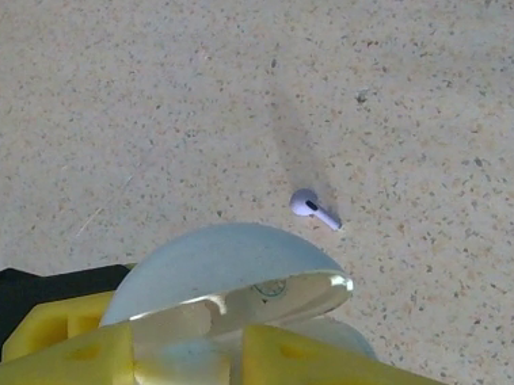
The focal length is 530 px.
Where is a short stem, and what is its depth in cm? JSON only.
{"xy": [315, 209], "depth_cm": 30.5}
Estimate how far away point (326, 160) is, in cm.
31.9
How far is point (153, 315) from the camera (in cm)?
9.2
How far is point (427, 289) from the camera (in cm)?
27.6
